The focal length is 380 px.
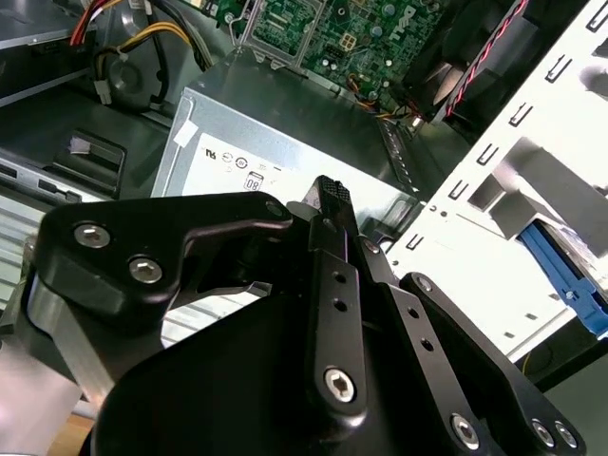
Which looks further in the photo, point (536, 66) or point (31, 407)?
point (31, 407)

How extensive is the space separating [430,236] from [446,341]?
0.372ft

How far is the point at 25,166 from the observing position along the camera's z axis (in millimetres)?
206

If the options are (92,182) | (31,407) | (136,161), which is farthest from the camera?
(31,407)

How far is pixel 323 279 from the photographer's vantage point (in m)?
0.090

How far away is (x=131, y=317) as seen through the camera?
68mm

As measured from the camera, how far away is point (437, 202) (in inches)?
7.76

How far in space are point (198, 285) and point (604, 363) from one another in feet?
7.068

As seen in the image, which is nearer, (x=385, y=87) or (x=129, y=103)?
(x=385, y=87)

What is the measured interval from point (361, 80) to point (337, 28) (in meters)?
0.044

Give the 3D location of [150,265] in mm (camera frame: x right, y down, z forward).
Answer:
(-30, 8, 74)

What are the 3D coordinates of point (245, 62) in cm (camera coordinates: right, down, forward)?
(-4.1, -11.8, 26.8)

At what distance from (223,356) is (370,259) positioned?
0.062 m

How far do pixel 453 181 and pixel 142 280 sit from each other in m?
0.164

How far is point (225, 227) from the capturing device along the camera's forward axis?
0.097 m

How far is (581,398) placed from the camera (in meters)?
1.695

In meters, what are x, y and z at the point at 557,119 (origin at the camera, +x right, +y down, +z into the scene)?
(0.229, -0.097, 0.335)

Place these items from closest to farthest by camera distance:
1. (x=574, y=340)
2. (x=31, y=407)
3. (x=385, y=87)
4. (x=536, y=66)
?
(x=536, y=66), (x=385, y=87), (x=31, y=407), (x=574, y=340)

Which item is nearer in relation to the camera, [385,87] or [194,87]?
[194,87]

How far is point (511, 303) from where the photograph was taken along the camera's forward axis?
467 millimetres

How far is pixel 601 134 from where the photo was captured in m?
0.340

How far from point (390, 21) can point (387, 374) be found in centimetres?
28.4

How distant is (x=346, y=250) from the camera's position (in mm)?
115
